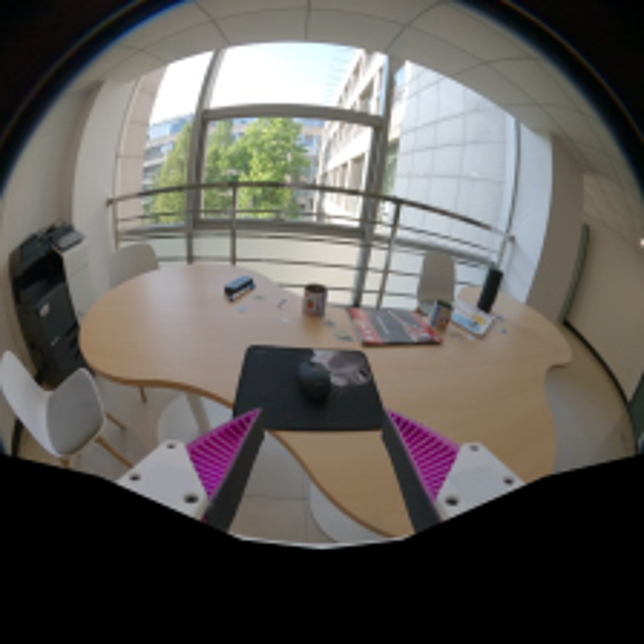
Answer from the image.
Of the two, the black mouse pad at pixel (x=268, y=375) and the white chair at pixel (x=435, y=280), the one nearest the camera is the black mouse pad.
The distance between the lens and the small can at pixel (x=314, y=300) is 0.759 m.
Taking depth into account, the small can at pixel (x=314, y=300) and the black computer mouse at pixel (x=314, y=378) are 0.319 m apart.
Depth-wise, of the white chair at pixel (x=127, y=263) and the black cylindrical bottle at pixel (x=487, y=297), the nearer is the black cylindrical bottle.
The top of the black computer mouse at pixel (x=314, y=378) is 0.046 m above the work surface.
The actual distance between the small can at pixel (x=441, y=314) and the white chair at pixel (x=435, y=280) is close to 1.067 m.
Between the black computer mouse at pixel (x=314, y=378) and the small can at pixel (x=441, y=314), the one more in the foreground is the black computer mouse.
